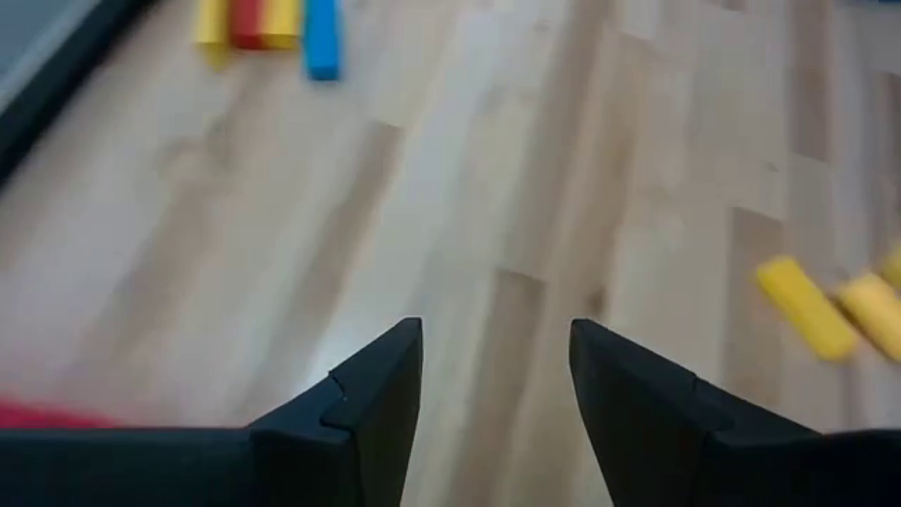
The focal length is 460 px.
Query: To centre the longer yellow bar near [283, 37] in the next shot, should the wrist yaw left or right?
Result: left
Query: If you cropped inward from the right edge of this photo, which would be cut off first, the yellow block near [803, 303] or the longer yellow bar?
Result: the yellow block
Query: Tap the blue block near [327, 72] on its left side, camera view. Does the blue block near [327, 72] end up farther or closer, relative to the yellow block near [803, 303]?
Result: closer
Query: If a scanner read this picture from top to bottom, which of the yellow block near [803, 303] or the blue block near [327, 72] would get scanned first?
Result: the blue block
